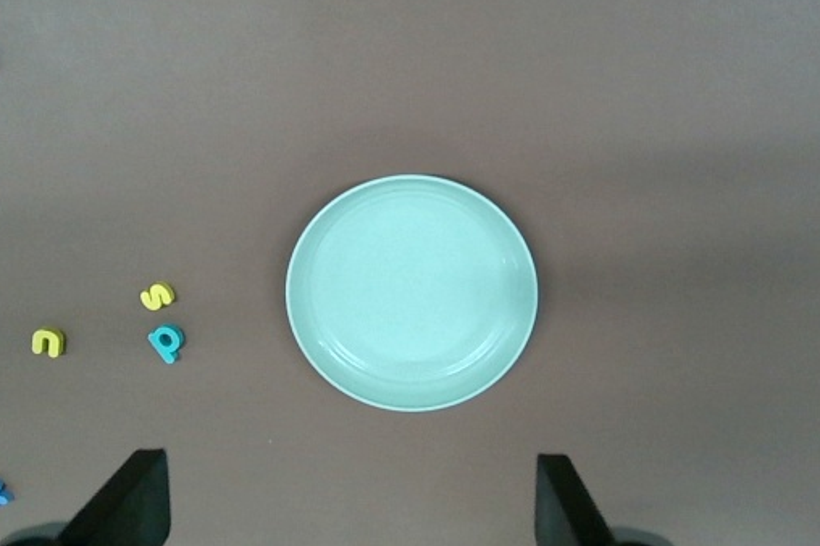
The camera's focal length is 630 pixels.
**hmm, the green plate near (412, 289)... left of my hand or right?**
right

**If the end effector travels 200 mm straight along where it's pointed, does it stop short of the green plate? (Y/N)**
Y

